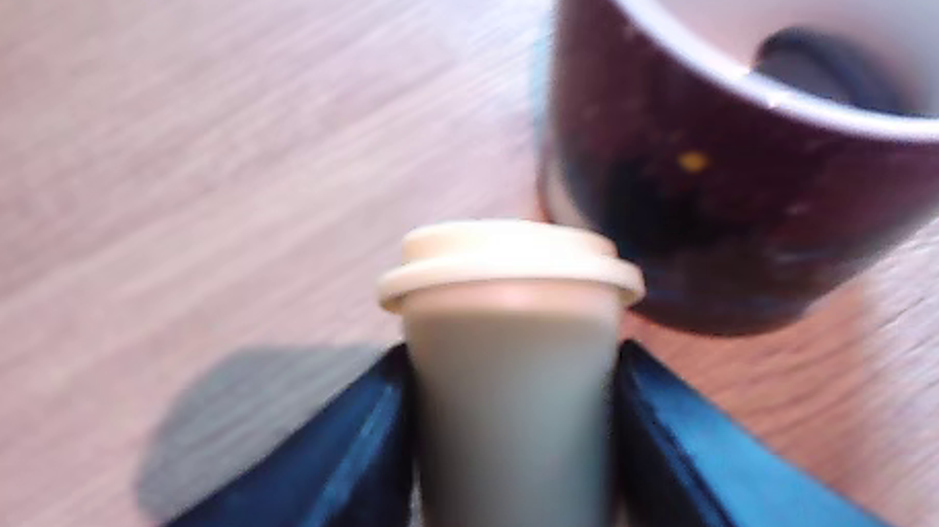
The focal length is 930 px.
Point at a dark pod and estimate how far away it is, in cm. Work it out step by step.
Location: (830, 66)
Endpoints: (761, 43), (908, 92)
Apparent size = √((908 - 761)² + (92 - 43)²) = 155 px
True size ≈ 2.8 cm
Depth = focal length × true size / apparent size = 930 × 2.8 / 155 = 16.8 cm
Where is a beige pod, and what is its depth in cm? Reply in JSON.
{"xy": [513, 408], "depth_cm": 11.1}
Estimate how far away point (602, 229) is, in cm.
16.9
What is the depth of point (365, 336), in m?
0.178
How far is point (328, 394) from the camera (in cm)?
17.2
